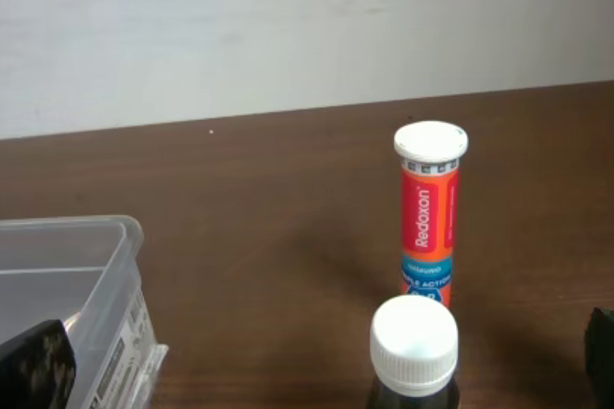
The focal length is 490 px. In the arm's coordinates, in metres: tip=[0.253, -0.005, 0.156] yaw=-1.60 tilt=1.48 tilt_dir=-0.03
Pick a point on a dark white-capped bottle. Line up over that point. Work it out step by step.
Dark white-capped bottle: pixel (413, 359)
Where the gripper would land: below the image
Gap right in the image ≈ 0.029 m
Gap up in the image ≈ 0.041 m
Image right, in the arm's axes = (cos(yaw), sin(yaw)) = (cos(-1.60), sin(-1.60)) = (-0.029, -1.000)
Image up, in the arm's axes = (-sin(yaw), cos(yaw)) = (1.000, -0.029)
Move = gap right × image right + gap up × image up = 0.029 × (-0.029, -1.000) + 0.041 × (1.000, -0.029) = (0.040, -0.030) m
Goal = tip + move = (0.253, -0.005) + (0.040, -0.030) = (0.293, -0.035) m
Length of the move = √(0.040² + (-0.030)²) = 0.050 m
Lined up before moving (within 0.02 m)? 0.050 ≥ 0.02, so no
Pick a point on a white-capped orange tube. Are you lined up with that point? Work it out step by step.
White-capped orange tube: pixel (429, 223)
Where the gripper would land: below the image
Gap right in the image ≈ 0.054 m
Gap up in the image ≈ 0.133 m
Image right, in the arm's axes = (cos(yaw), sin(yaw)) = (cos(-1.60), sin(-1.60)) = (-0.029, -1.000)
Image up, in the arm's axes = (-sin(yaw), cos(yaw)) = (1.000, -0.029)
Move = gap right × image right + gap up × image up = 0.054 × (-0.029, -1.000) + 0.133 × (1.000, -0.029) = (0.131, -0.058) m
Goal = tip + move = (0.253, -0.005) + (0.131, -0.058) = (0.384, -0.063) m
Length of the move = √(0.131² + (-0.058)²) = 0.143 m
Lined up (within 0.02 m)? 0.143 ≥ 0.02, so no
